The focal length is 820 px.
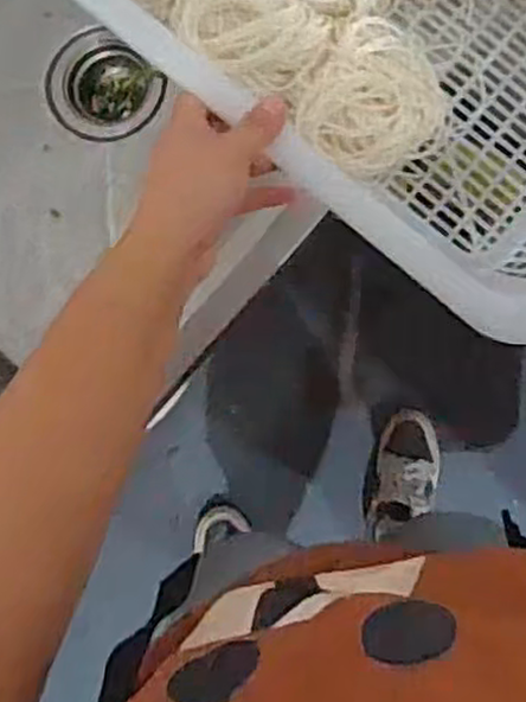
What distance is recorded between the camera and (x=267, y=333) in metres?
1.380

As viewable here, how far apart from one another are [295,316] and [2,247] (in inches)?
25.46

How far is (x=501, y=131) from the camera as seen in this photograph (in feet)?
1.863

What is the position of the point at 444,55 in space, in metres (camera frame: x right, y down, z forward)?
(0.134, -0.216, 0.568)

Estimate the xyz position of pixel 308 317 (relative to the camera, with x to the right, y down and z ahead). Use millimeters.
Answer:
(77, -60, 1366)

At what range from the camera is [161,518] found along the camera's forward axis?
1355mm

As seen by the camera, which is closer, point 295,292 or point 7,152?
point 7,152

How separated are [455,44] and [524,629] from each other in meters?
0.416

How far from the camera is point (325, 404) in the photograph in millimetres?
1383

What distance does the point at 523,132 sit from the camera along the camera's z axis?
56.7 centimetres

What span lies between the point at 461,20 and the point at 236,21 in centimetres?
16.9

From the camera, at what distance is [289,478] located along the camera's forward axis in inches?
55.06

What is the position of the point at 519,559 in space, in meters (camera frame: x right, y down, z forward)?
(0.106, 0.082, 0.355)

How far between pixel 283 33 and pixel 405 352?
85.6 cm

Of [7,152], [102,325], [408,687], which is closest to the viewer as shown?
[408,687]

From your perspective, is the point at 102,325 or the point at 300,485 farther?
the point at 300,485

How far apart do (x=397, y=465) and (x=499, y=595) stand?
0.993 metres

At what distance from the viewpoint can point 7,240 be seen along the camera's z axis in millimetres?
797

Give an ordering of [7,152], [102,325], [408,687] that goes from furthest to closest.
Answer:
[7,152]
[102,325]
[408,687]

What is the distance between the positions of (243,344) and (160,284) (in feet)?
3.204

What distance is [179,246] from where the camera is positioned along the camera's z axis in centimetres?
41.0

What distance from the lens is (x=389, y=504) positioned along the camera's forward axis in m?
1.287
